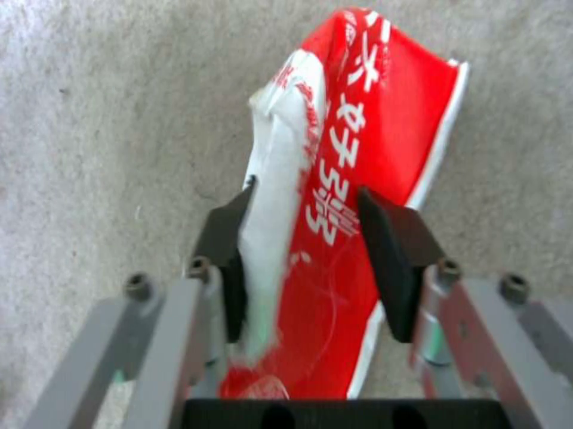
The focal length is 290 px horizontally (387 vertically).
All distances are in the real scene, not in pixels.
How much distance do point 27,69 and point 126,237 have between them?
153mm

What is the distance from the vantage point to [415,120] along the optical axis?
135 millimetres

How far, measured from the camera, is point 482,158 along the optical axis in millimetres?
146

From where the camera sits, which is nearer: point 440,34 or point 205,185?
point 440,34

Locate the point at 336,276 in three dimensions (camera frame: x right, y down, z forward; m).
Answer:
(0.025, 0.022, 0.143)

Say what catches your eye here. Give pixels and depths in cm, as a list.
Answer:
- red packet (359, 179): 13.4 cm

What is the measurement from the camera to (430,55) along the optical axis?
0.434 feet

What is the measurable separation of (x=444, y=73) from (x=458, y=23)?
0.03 metres

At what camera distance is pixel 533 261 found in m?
0.14

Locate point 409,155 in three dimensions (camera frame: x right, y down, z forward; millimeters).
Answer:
(57, -21, 135)

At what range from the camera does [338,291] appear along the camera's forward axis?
0.473ft

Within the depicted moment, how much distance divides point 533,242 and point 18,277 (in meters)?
0.36

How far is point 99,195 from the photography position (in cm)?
22.5

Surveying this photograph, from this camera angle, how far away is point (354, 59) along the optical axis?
0.13m

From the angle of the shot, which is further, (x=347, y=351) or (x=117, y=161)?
(x=117, y=161)

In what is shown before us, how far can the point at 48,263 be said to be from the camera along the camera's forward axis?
238mm

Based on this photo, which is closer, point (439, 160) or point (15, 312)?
point (439, 160)

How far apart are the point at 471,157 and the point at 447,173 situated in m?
0.01
